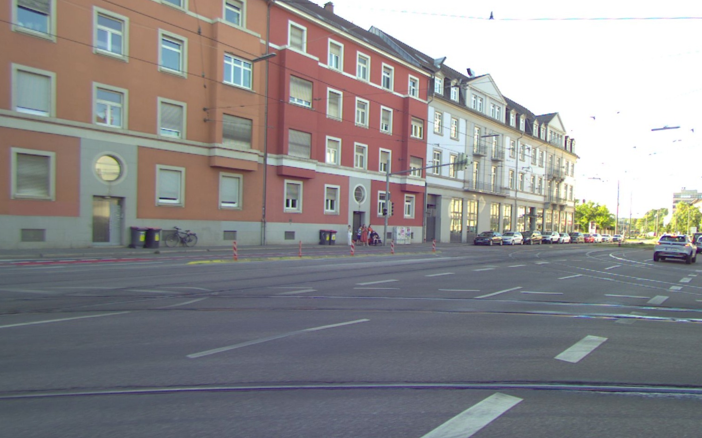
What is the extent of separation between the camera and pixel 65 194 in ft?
71.6

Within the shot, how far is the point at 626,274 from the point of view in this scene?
1430cm

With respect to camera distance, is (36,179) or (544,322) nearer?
(544,322)

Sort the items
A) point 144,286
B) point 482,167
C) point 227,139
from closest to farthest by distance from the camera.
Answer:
point 144,286
point 227,139
point 482,167

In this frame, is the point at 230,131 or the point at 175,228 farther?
the point at 230,131

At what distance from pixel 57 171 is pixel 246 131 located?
393 inches

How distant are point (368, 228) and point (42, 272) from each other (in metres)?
25.8

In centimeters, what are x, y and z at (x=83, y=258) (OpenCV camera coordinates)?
(-954, 138, 1704)

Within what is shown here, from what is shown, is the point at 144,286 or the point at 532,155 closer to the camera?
the point at 144,286

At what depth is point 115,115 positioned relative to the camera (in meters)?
24.5

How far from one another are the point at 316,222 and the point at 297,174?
11.7 ft

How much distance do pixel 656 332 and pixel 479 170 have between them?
46.5 metres

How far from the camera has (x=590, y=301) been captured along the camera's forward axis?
903cm

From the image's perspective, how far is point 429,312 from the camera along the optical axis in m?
7.59

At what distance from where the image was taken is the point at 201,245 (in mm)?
25562

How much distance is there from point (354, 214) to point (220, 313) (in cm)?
2960

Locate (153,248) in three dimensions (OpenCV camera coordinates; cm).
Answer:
(-954, 141, 2291)

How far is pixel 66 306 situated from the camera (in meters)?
7.53

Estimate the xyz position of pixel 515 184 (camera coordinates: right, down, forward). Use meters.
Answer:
(21.29, -4.34, 58.26)

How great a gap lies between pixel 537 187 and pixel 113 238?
184 feet

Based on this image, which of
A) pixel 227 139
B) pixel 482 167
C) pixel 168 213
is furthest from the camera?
pixel 482 167

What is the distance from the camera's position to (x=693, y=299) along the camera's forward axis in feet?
30.5

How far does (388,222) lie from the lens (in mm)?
38921
